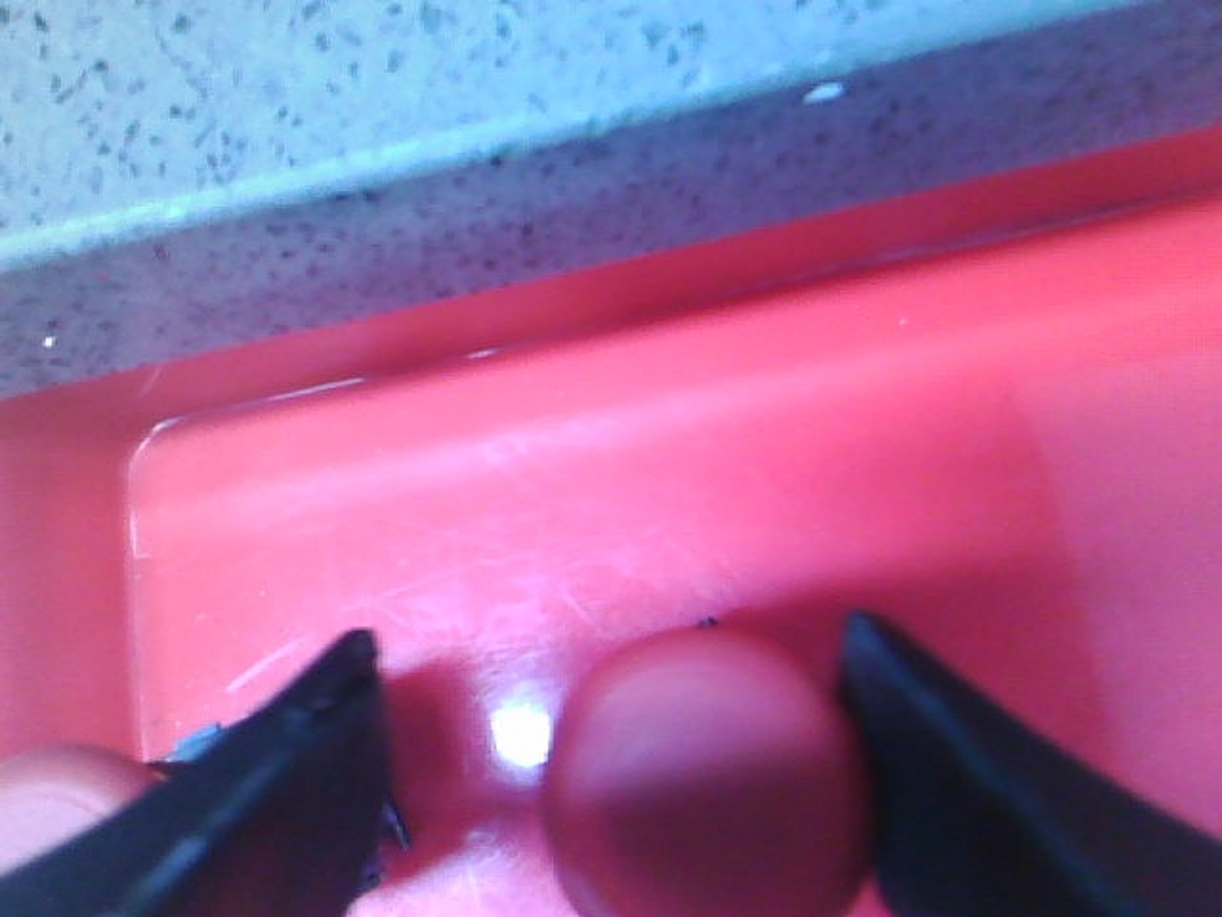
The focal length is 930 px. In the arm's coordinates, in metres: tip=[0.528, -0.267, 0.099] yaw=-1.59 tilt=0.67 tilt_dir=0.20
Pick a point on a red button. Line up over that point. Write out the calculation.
Red button: pixel (707, 776)
Where the gripper would land: (623, 692)
Error right in the image ≈ 0.011 m
Error up in the image ≈ -0.009 m
Image right, in the arm's axes = (cos(yaw), sin(yaw)) = (cos(-1.59), sin(-1.59)) = (-0.019, -1.000)
Image up, in the arm's axes = (-sin(yaw), cos(yaw)) = (1.000, -0.019)
Move = error right * image right + error up * image up = 0.011 * (-0.019, -1.000) + (-0.009) * (1.000, -0.019) = (-0.009, -0.011) m
Target = tip + move = (0.528, -0.267) + (-0.009, -0.011) = (0.519, -0.278) m
Distance to move = sqrt((-0.009)^2 + (-0.011)^2) = 0.014 m
Lined up already (within 0.02 m)? 0.014 < 0.02, so yes
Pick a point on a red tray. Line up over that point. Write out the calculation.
Red tray: pixel (669, 459)
Where the gripper would land: (623, 692)
Error right in the image ≈ 0.000 m
Error up in the image ≈ 0.047 m
Image right, in the arm's axes = (cos(yaw), sin(yaw)) = (cos(-1.59), sin(-1.59)) = (-0.019, -1.000)
Image up, in the arm's axes = (-sin(yaw), cos(yaw)) = (1.000, -0.019)
Move = error right * image right + error up * image up = 0.000 * (-0.019, -1.000) + 0.047 * (1.000, -0.019) = (0.047, -0.001) m
Target = tip + move = (0.528, -0.267) + (0.047, -0.001) = (0.575, -0.268) m
Distance to move = sqrt(0.047^2 + (-0.001)^2) = 0.047 m
Lined up already (within 0.02 m)? 0.047 >= 0.02, so no
